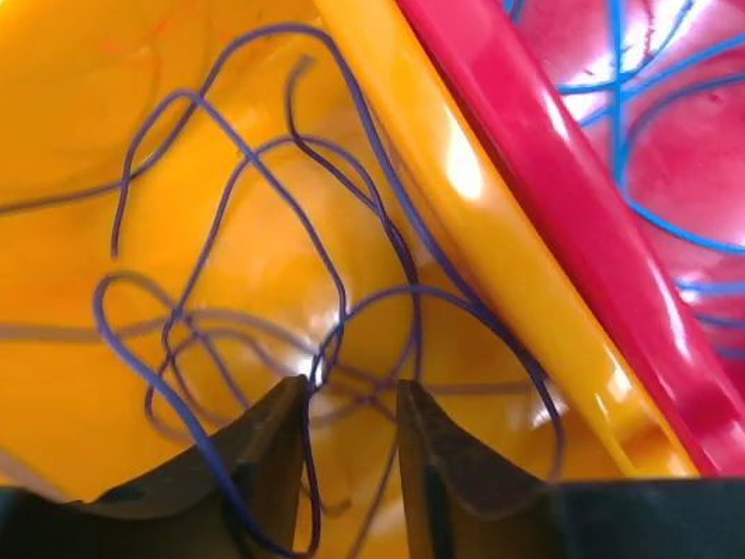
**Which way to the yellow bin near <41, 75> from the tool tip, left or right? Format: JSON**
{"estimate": "left"}

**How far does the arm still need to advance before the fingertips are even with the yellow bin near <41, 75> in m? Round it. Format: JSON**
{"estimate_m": 0.03}

